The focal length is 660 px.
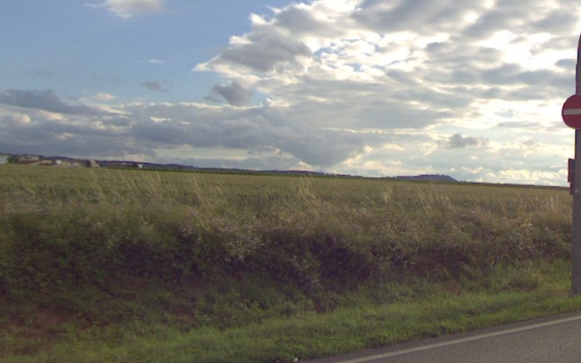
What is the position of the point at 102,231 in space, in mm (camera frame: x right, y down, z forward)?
(-2703, 705, 10118)

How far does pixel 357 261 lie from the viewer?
467 inches

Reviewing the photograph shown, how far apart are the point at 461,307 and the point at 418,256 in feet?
11.6

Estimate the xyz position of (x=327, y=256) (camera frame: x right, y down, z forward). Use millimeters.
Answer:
(679, 1295, 11721)

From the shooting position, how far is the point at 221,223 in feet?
35.7

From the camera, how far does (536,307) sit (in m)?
9.13

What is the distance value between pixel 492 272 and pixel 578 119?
3.91m

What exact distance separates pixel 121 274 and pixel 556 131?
24.5 ft

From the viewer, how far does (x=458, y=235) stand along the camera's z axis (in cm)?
1360

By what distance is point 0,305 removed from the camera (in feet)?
29.3

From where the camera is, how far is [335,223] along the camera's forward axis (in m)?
11.8

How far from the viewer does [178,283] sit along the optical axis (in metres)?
10.2

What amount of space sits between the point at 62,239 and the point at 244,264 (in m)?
2.78

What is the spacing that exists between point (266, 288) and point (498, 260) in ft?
19.8

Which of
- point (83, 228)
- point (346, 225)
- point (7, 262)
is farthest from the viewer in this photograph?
point (346, 225)

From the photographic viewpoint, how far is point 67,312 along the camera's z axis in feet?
29.9

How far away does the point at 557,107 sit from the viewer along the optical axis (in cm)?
1108

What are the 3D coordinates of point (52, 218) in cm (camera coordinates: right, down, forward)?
(-343, 53, 1021)

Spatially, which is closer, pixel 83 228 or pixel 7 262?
pixel 7 262

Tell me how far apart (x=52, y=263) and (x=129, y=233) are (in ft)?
3.71

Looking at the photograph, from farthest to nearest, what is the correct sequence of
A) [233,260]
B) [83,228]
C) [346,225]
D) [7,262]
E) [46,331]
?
[346,225], [233,260], [83,228], [7,262], [46,331]

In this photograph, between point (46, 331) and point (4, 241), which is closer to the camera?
point (46, 331)

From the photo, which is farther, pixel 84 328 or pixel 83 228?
pixel 83 228
